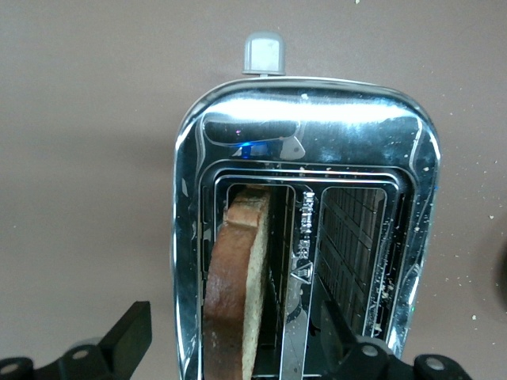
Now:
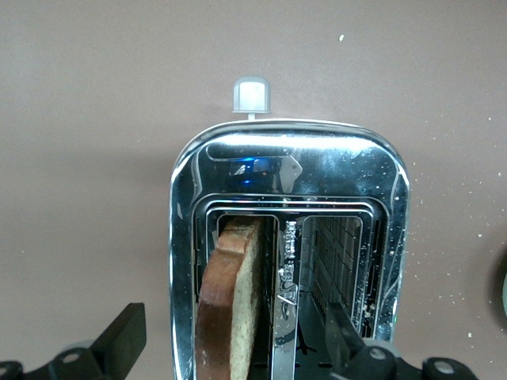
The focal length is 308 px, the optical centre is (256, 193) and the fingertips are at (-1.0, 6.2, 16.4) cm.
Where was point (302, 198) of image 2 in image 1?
[321, 167]
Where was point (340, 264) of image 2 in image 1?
[354, 242]
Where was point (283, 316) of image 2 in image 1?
[297, 295]
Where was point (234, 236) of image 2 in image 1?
[245, 208]
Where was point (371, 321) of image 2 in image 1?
[389, 303]
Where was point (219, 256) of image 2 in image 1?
[230, 228]
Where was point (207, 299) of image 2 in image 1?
[217, 276]
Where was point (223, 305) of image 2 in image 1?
[235, 282]
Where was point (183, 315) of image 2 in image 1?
[188, 293]
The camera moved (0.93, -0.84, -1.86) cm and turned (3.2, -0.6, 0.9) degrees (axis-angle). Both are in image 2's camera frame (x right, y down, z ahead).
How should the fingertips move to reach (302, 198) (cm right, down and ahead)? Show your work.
Same point in image 1: (321, 167)
Lens distortion: small
Corrected for the turn = (321, 167) rotated by (-3.2, 0.6, -0.9) degrees = (324, 183)
Parallax in x = 324 − 302 = 22 px
Pixels from centre = 324 − 256 = 68 px
Depth = (focal length × move right − pixels from centre × move ahead) / parallax = (308 × 0.93 − 68 × (-1.86)) / 22 = (286.44 − (-126.48)) / 22 = 412.92 / 22 = 18.8 cm
Right of the camera = (x − centre x) × depth / focal length = (302 − 256) × 18.8 / 308 = 2.8 cm
Down from the camera = (y − centre y) × depth / focal length = (198 − 193) × 18.8 / 308 = 0.3 cm
Offset = (right, down, depth) − fingertips = (2.8, 0.3, 18.8) − (-1.0, 6.2, 16.4) = (3.8, -5.9, 2.4) cm
Between the fingers? no
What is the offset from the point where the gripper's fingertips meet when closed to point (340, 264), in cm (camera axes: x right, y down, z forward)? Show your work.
Same point in image 1: (354, 242)
Lens distortion: small
Corrected for the turn = (354, 242) rotated by (-3.2, 0.6, -0.9) degrees = (360, 258)
Parallax in x = 360 − 340 = 20 px
Pixels from centre = 360 − 256 = 104 px
Depth = (focal length × move right − pixels from centre × move ahead) / parallax = (308 × 0.93 − 104 × (-1.86)) / 20 = (286.44 − (-193.44)) / 20 = 479.88 / 20 = 24.0 cm
Right of the camera = (x − centre x) × depth / focal length = (340 − 256) × 24.0 / 308 = 6.5 cm
Down from the camera = (y − centre y) × depth / focal length = (264 − 193) × 24.0 / 308 = 5.5 cm
Offset = (right, down, depth) − fingertips = (6.5, 5.5, 24.0) − (-1.0, 6.2, 16.4) = (7.5, -0.7, 7.6) cm
Between the fingers? no
